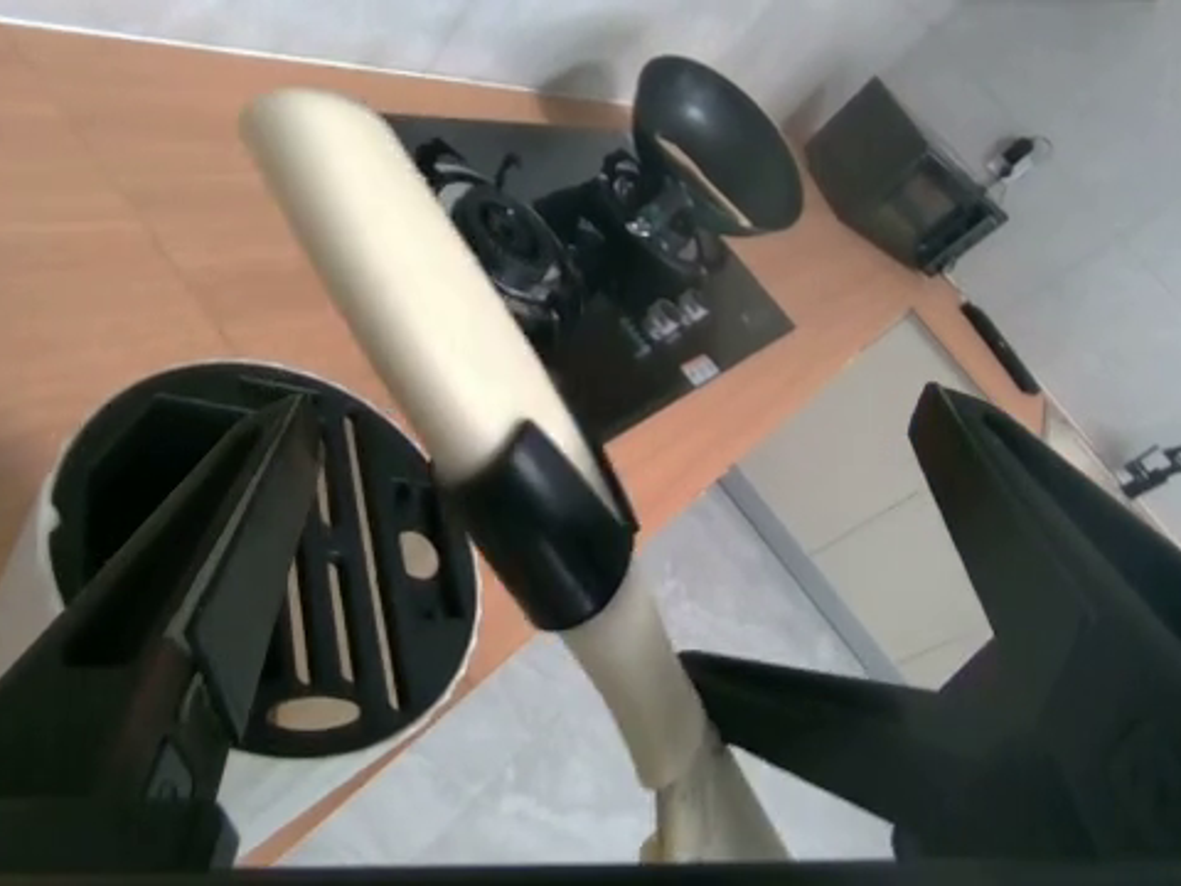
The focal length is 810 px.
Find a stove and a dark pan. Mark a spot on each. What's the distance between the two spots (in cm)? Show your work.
Stove: pixel (515, 232), depth ~ 77.6 cm
Dark pan: pixel (727, 136), depth ~ 108.6 cm
Offset in the image plane ~ 34.5 cm
Depth offset = 108.6 - 77.6 = 31.0 cm
Distance = sqrt(offset in the image plane**2 + depth offset**2) = sqrt(34.5**2 + 31.0**2) = 46.4 cm
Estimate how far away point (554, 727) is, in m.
1.560
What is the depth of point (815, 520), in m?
2.088
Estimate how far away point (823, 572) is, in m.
2.129
